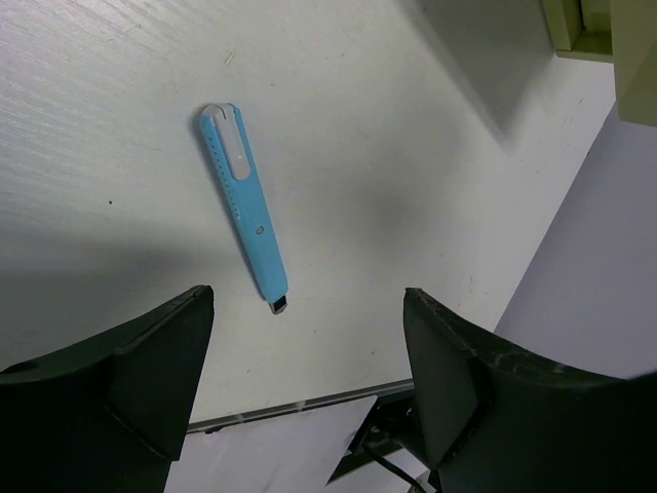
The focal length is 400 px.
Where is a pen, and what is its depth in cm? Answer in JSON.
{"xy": [244, 211], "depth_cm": 19.9}
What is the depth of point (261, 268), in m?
0.227
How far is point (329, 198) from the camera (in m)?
0.254
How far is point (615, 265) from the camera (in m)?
0.640
